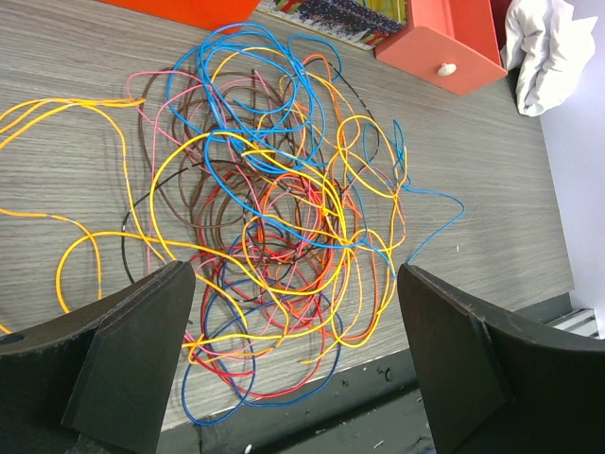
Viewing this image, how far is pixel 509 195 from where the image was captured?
1.876 ft

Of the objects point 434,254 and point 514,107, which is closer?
point 434,254

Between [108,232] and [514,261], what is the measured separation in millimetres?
537

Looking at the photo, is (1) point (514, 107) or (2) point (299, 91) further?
(1) point (514, 107)

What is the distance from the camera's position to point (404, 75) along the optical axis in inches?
18.05

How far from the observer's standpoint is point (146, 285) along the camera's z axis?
113 mm

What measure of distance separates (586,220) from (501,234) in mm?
269

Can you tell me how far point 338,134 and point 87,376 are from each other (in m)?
0.33

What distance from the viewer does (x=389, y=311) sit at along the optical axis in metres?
0.37

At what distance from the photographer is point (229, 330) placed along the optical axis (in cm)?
27.3

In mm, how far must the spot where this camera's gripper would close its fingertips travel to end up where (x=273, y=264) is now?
139

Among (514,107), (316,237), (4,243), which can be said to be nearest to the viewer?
(4,243)

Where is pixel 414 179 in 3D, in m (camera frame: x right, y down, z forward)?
(0.130, -0.058, 0.434)

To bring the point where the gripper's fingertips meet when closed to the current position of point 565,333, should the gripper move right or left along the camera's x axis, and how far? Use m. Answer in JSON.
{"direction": "right", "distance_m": 0.061}

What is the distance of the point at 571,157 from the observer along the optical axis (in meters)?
0.69

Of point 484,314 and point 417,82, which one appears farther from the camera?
point 417,82

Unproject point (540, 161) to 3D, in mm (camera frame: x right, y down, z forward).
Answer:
(428, -122, 663)

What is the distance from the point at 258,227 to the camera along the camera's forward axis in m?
0.30

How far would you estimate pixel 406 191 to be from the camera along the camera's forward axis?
1.384 ft

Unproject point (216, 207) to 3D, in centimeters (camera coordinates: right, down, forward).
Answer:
(-6.6, -1.6, 28.4)

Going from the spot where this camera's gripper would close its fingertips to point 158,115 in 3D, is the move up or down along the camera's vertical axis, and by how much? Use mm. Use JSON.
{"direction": "up", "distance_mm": 94}

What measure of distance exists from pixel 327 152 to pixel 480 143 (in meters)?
0.31

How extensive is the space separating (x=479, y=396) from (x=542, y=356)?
2.7 centimetres

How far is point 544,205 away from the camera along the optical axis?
2.106 ft

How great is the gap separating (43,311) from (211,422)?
125mm

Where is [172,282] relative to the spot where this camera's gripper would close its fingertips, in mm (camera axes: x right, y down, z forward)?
(-41, 0, -24)

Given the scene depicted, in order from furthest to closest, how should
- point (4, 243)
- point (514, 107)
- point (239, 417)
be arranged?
1. point (514, 107)
2. point (239, 417)
3. point (4, 243)
